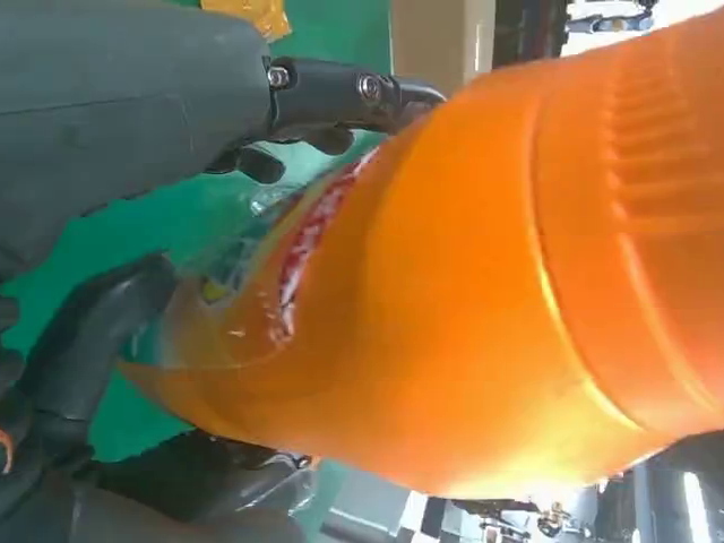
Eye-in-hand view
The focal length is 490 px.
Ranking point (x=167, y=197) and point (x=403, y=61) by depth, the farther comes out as point (x=403, y=61).
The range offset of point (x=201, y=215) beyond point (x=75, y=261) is 11.0 centimetres.
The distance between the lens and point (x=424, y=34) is 75.0 centimetres.
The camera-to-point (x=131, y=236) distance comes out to 35.0 centimetres.
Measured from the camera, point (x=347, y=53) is 63.0 centimetres away.
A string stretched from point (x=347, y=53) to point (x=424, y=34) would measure 18.7 centimetres.
